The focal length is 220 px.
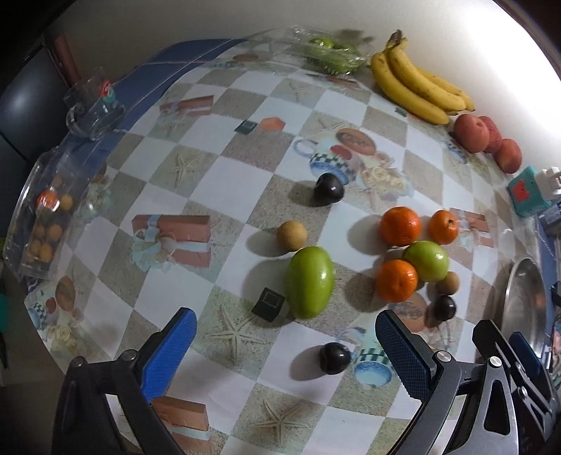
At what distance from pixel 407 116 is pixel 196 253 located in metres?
0.357

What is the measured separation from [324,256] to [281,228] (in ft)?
0.139

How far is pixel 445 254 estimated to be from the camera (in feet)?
0.527

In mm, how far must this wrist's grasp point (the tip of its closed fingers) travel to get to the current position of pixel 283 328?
50

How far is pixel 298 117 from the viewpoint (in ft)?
0.780

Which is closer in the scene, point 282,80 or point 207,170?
point 207,170

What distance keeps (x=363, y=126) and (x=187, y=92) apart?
27.0 centimetres

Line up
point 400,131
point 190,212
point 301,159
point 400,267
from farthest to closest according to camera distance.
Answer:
point 400,131 > point 301,159 > point 190,212 > point 400,267

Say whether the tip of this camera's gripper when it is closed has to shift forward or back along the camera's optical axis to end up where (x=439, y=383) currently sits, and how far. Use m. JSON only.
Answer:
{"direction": "back", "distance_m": 0.083}

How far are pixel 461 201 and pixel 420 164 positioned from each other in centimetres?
8.0

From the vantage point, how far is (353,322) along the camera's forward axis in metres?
0.172

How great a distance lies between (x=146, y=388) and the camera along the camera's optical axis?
52mm

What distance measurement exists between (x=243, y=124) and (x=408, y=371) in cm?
27.9

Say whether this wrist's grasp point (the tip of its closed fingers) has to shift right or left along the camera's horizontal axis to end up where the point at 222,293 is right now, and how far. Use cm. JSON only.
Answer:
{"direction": "left", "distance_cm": 5.2}

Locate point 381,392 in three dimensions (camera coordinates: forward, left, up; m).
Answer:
(0.152, -0.091, -0.137)

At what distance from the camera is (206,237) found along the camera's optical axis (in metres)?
0.188

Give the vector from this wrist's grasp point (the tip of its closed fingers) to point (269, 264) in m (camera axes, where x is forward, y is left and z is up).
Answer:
(0.054, 0.012, 0.020)

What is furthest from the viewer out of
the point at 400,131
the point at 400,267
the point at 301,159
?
the point at 400,131

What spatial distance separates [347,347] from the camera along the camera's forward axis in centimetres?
16.5

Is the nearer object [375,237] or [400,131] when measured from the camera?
[375,237]

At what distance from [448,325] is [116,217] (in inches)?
15.36

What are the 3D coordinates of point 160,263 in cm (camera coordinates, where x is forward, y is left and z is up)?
(17.9, 11.7, -1.6)

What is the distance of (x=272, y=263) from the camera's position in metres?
0.185

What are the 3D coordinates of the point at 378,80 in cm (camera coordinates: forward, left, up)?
(25.3, -15.8, 27.7)

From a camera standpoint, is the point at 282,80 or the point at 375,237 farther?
the point at 282,80

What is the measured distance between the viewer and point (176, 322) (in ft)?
0.294

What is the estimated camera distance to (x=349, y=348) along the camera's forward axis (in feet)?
0.540
